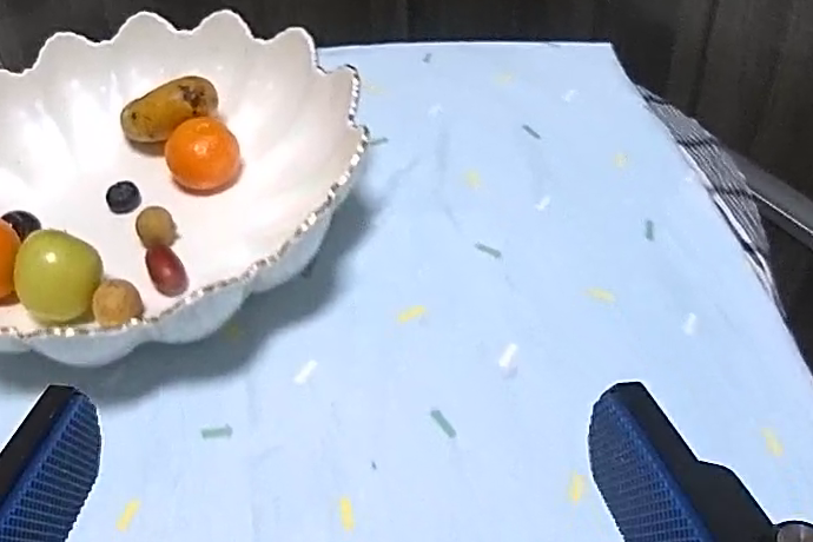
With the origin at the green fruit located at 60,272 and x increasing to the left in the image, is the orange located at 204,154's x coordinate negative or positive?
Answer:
negative
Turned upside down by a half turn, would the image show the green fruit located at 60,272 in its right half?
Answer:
yes
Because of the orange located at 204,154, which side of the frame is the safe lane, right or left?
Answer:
right
